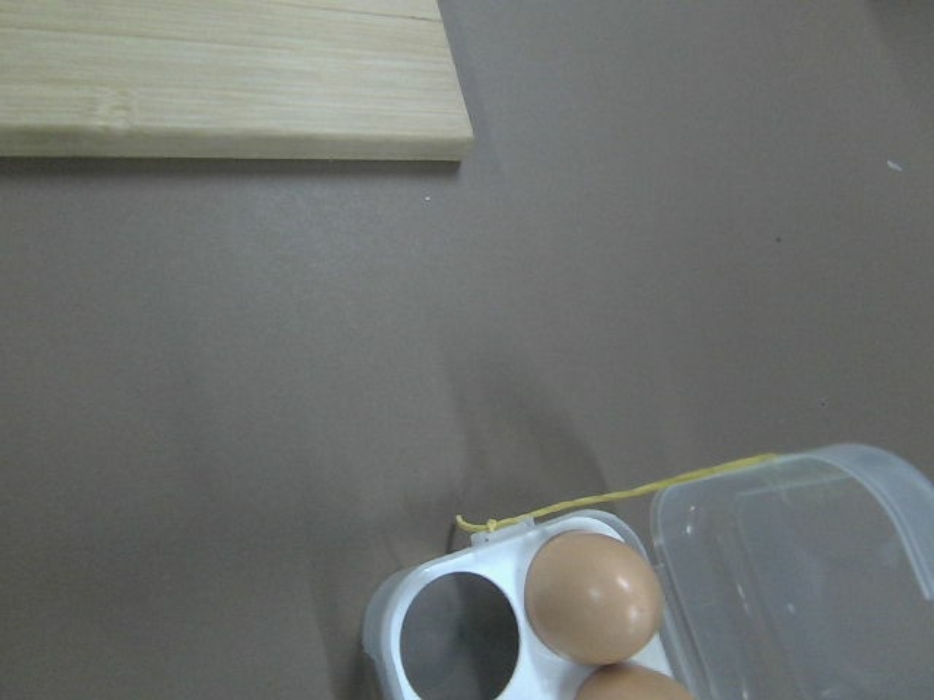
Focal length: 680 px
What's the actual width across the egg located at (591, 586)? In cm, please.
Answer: Roughly 4.4 cm.
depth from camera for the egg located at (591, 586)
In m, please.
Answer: 0.214 m, roughly.
